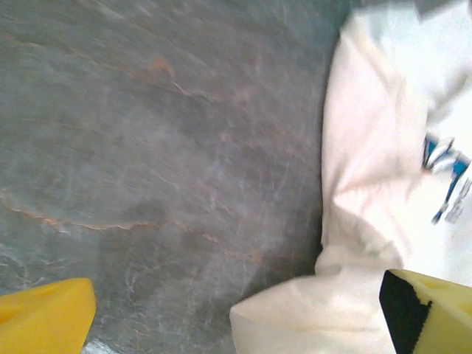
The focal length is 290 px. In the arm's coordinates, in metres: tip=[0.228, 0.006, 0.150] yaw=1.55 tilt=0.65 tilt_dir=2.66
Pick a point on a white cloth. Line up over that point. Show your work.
White cloth: pixel (397, 128)
Going straight down, the gripper lands at: (179, 243)
Error right in the image ≈ 0.224 m
Error up in the image ≈ 0.110 m
Image right, in the arm's axes = (cos(yaw), sin(yaw)) = (cos(1.55), sin(1.55)) = (0.021, 1.000)
Image up, in the arm's axes = (-sin(yaw), cos(yaw)) = (-1.000, 0.021)
Move = error right · image right + error up · image up = 0.224 · (0.021, 1.000) + 0.110 · (-1.000, 0.021) = (-0.105, 0.226) m
New position = tip + move = (0.228, 0.006) + (-0.105, 0.226) = (0.123, 0.232) m
Length of the move = √((-0.105)² + 0.226²) = 0.249 m
Lined up already (within 0.02 m)? 0.249 ≥ 0.02, so no
